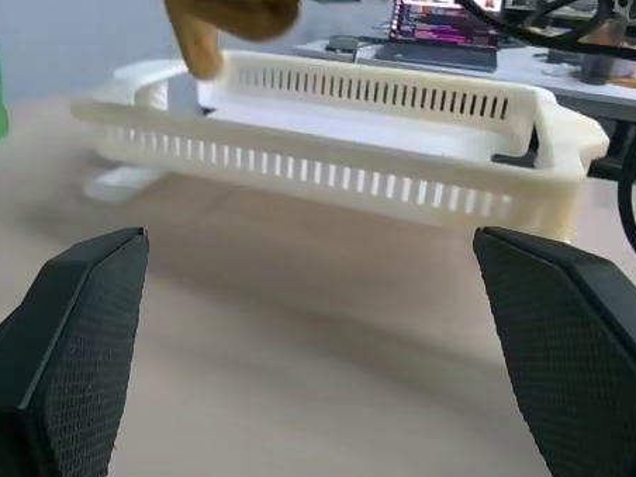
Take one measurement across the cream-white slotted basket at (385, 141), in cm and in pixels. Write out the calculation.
Actual span ~ 31.8 cm
Endpoints: (72, 101), (587, 168)
Span in the image = sqrt((587 - 72)**2 + (168 - 101)**2) = 519 px
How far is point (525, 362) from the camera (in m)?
0.085
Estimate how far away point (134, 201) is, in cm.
46.0
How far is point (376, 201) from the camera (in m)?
0.334
